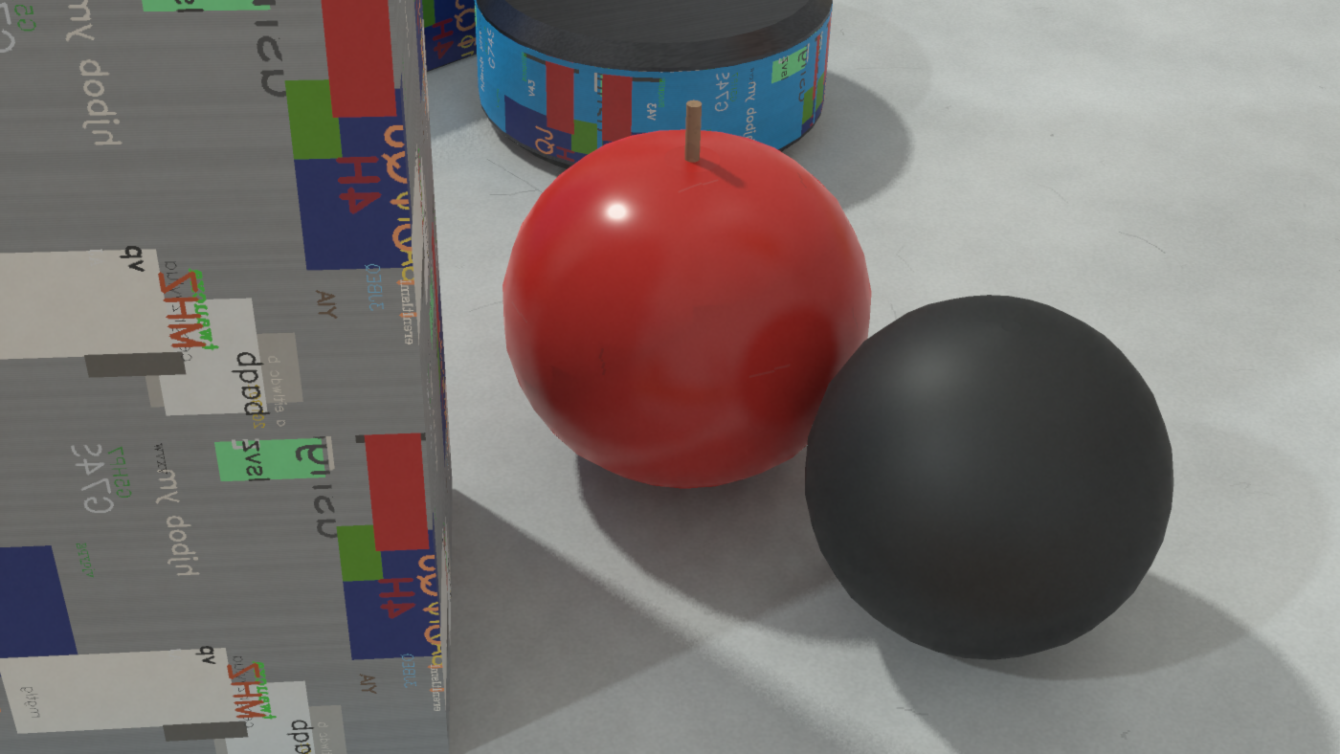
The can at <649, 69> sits 0.382 m from the camera.
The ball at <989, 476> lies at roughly 0.246 m from the camera.
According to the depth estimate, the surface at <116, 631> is 0.240 m from the camera.
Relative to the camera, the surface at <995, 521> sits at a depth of 0.246 m.
